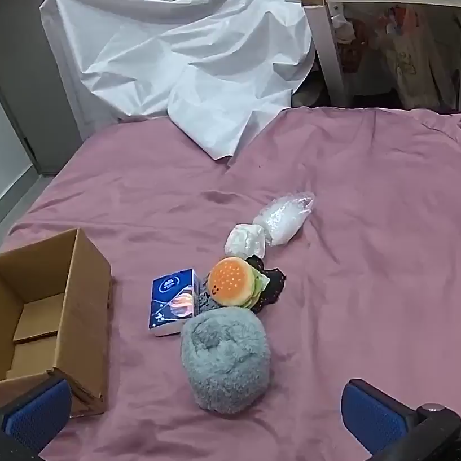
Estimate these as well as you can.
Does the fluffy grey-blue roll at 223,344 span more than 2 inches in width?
yes
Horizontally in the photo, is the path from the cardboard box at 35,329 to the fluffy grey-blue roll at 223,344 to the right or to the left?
right
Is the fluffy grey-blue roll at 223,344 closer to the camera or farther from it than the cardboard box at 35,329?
closer
